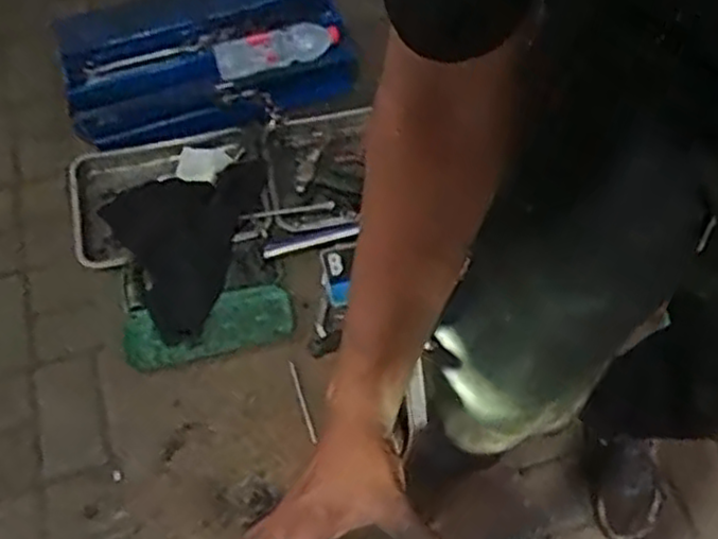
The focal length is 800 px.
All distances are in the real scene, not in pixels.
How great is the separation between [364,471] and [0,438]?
986mm

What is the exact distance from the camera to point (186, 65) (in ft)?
5.38

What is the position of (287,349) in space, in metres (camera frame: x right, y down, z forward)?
(-0.125, 0.142, 1.426)

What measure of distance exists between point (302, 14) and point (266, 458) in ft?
2.81

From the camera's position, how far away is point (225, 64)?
1.46 m

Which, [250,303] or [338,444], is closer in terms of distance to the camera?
[338,444]

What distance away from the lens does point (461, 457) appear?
3.346ft

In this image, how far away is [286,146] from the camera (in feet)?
5.11

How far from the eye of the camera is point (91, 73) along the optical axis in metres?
1.50

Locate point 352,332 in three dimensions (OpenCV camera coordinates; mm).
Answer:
(-4, 45, 577)

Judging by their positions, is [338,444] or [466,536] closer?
[338,444]

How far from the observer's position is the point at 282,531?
56.0 cm

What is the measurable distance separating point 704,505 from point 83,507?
3.190ft

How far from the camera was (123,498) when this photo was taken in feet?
4.21

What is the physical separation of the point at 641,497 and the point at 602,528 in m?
0.08

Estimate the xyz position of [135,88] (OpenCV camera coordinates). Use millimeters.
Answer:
(-422, -343, 1550)

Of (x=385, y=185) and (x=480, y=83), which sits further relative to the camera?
(x=385, y=185)

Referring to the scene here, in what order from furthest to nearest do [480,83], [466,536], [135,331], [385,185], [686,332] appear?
1. [135,331]
2. [466,536]
3. [686,332]
4. [385,185]
5. [480,83]

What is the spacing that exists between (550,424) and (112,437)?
33.38 inches

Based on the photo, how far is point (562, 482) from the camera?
1248 mm

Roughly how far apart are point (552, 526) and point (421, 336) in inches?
31.03

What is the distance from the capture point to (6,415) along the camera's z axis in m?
1.34

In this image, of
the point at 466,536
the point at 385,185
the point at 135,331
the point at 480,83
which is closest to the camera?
the point at 480,83
